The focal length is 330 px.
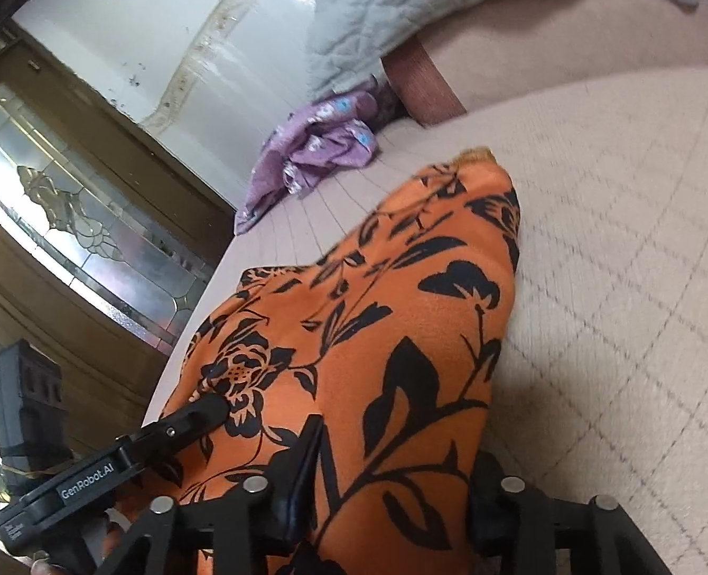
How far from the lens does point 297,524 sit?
6.2 centimetres

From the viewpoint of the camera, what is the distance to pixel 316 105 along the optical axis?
20.08 inches

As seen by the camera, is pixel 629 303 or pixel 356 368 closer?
pixel 356 368

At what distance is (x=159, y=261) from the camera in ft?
3.189

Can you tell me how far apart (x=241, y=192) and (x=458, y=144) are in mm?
1026

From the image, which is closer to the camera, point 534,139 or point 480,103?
point 534,139

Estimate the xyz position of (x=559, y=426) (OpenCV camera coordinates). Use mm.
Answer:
(91, 59, 113)

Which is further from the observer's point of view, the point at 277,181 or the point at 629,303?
the point at 277,181

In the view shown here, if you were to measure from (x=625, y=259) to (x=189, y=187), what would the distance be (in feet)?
4.193

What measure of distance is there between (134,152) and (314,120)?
92.8 cm

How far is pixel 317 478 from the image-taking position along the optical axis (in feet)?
0.251

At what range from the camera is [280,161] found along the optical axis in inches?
22.59

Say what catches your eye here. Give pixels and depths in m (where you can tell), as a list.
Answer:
- glass-panelled wooden cabinet [57, 212]
- bed [639, 280]: 0.123 m

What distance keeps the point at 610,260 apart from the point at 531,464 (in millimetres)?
122

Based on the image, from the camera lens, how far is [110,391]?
0.757 meters

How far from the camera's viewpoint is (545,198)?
207 millimetres

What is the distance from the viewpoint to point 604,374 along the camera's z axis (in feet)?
0.367

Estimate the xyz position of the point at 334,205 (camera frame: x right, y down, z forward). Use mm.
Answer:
(-29, -117, 455)
